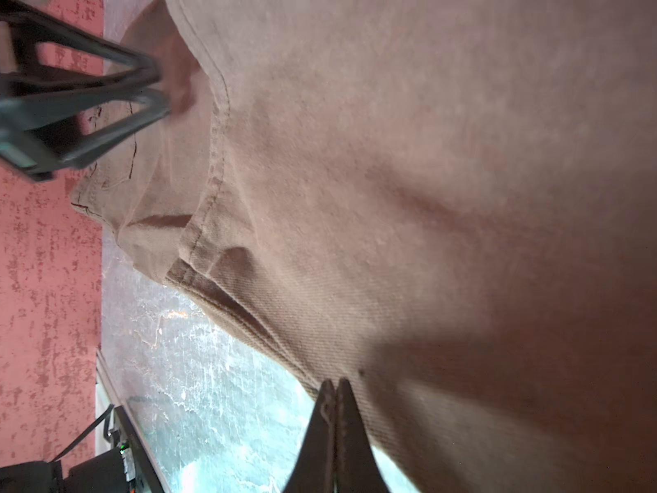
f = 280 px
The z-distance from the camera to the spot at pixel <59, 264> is 0.53 meters.
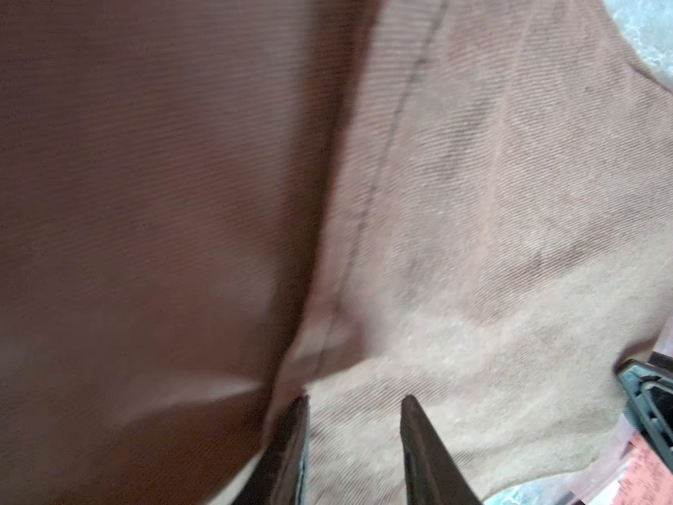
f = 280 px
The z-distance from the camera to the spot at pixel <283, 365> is 0.09 meters.
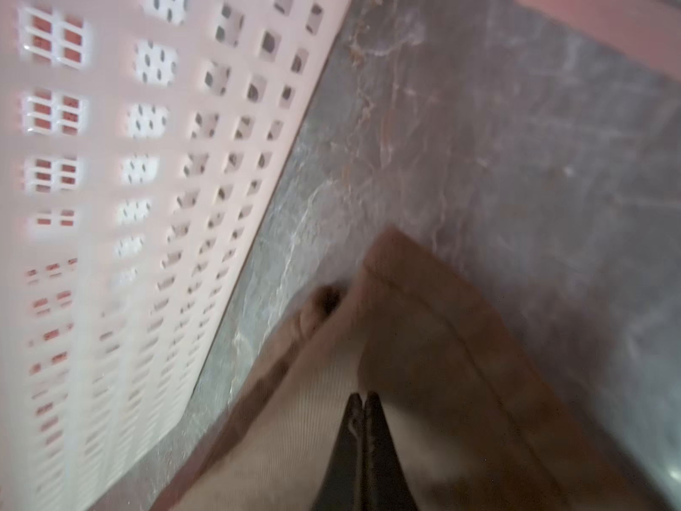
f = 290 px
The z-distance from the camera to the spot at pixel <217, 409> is 0.19 meters.
